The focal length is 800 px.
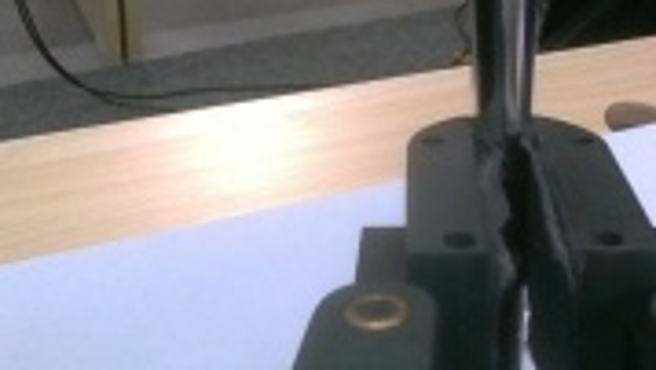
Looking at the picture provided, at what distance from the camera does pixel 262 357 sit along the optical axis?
0.930 feet

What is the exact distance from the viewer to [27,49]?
151.7 cm

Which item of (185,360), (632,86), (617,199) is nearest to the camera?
(617,199)

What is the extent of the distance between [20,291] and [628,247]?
260mm

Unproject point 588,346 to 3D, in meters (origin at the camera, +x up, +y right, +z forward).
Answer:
(-0.016, 0.026, 0.078)

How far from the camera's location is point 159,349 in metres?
0.28

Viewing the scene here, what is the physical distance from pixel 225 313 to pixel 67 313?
0.05m

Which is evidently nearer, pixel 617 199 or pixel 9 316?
pixel 617 199

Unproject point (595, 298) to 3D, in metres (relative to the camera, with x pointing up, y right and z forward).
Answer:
(-0.011, 0.027, 0.077)

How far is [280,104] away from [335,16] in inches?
54.06

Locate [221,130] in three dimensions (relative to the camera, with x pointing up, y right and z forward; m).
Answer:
(0.028, -0.052, 0.407)

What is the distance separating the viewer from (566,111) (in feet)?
1.48

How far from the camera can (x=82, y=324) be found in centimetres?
28.7

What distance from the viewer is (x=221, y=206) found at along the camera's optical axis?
0.37m

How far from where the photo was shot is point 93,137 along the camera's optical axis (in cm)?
39.3

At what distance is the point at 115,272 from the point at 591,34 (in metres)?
1.36

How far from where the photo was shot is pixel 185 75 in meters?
1.59

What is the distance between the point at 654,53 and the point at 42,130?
1162mm

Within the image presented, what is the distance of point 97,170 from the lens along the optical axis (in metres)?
0.38

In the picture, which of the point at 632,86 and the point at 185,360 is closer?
the point at 185,360

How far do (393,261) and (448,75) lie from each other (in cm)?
38.9

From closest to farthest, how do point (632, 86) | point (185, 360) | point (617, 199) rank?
1. point (617, 199)
2. point (185, 360)
3. point (632, 86)
